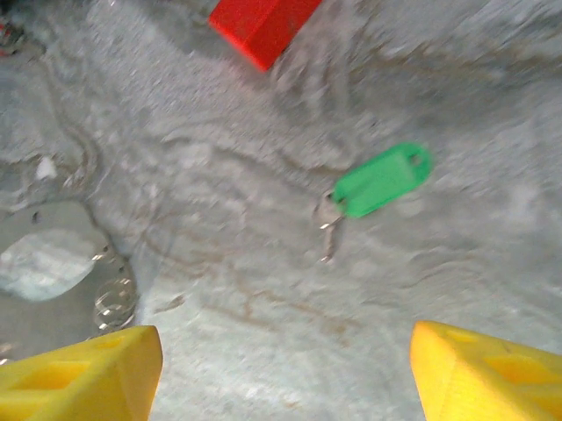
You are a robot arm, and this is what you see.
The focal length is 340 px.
The move that takes the tool tip to the green key at (381,180), in its own frame, is 47 millimeters to the right, 15 millimeters up and 85 millimeters forward.
